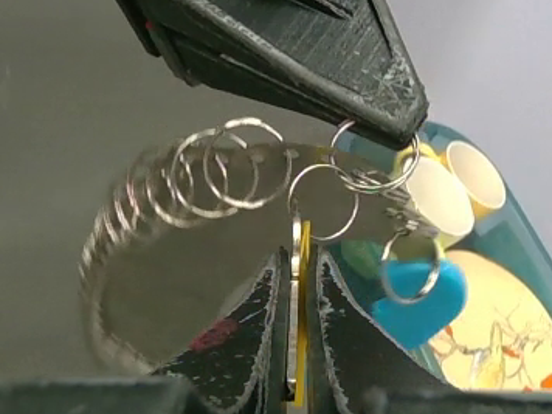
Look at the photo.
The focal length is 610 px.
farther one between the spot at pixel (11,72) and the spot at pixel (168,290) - The spot at pixel (11,72)
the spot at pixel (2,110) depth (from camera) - 48cm
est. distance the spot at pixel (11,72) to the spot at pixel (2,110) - 4cm
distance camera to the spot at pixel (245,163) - 16cm
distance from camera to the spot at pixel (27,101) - 50cm
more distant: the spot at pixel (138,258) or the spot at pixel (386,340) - The spot at pixel (138,258)
